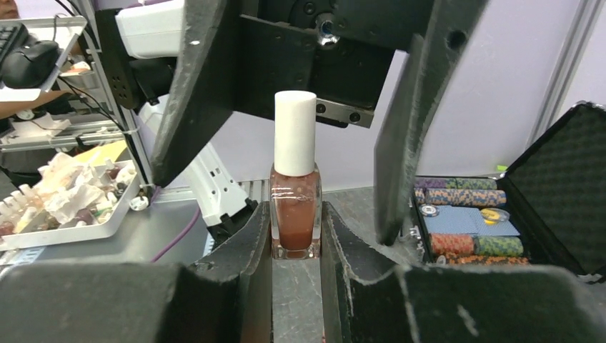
<question>Tell me the x, y and z of the nail polish bottle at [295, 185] as seen from the camera, in meters, with x right, y up, z backward.</question>
<answer>(-0.002, -0.005, -0.117)</answer>
